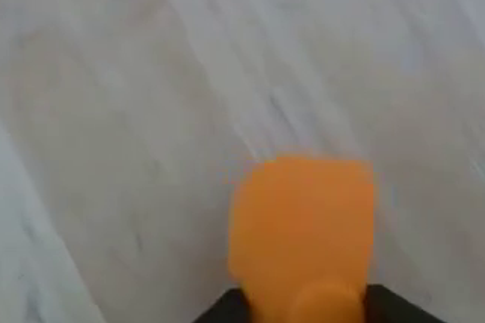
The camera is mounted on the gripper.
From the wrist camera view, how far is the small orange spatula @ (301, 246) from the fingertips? About 2.5 centimetres.
